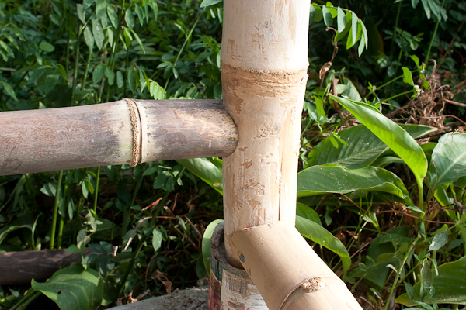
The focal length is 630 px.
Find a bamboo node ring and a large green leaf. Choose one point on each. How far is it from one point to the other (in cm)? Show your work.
Bamboo node ring: at (134, 131), depth ~ 75.0 cm
Large green leaf: at (357, 146), depth ~ 109.8 cm
Gap in the image plane ~ 33.7 cm
Depth gap = 109.8 - 75.0 = 34.8 cm
Distance = sqrt(gap in the image plane**2 + depth gap**2) = sqrt(33.7**2 + 34.8**2) = 48.4 cm
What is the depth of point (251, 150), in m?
0.788
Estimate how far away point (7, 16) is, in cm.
123.8
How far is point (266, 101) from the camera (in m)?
0.768
